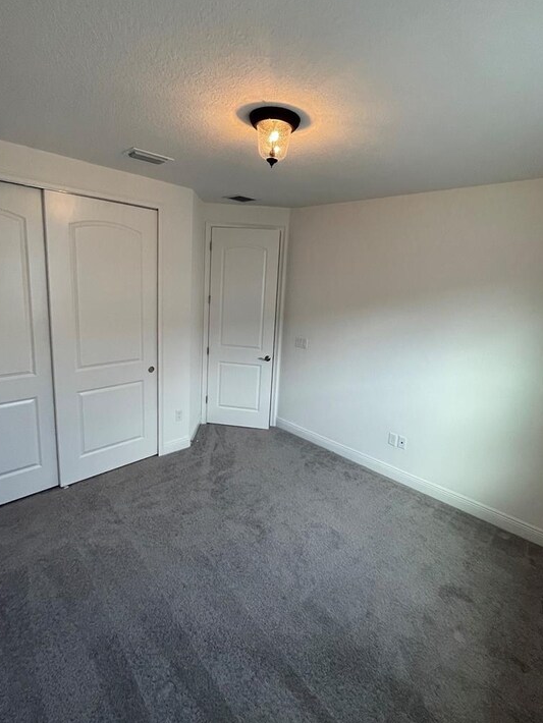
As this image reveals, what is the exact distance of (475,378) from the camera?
2.55 m

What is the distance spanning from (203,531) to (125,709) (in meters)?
0.98

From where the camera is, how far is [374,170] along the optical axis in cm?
216

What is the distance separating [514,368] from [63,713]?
9.41 feet

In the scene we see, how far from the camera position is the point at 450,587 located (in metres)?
2.07

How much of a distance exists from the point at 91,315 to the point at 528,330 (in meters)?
3.01

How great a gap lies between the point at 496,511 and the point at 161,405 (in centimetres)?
271

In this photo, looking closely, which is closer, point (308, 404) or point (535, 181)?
point (535, 181)

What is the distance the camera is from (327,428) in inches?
140

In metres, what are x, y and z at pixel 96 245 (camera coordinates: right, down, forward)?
(-1.25, -0.84, 2.53)

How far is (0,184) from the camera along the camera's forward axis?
2099 millimetres

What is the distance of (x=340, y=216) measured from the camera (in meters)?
3.17

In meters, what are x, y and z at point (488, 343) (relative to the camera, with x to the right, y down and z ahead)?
(1.52, -0.13, 2.46)

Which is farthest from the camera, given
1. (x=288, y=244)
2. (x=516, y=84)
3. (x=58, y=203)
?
(x=288, y=244)

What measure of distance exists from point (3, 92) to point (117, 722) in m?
2.49

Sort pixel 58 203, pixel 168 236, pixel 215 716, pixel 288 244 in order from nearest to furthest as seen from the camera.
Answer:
pixel 215 716, pixel 58 203, pixel 168 236, pixel 288 244

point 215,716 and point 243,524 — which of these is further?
point 243,524

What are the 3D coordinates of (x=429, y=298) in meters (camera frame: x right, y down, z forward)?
(1.22, -0.49, 2.71)

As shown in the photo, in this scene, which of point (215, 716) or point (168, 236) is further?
point (168, 236)

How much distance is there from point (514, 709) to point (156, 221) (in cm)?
337

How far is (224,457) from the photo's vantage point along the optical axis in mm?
3312

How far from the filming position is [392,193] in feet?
8.95

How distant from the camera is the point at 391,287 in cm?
292
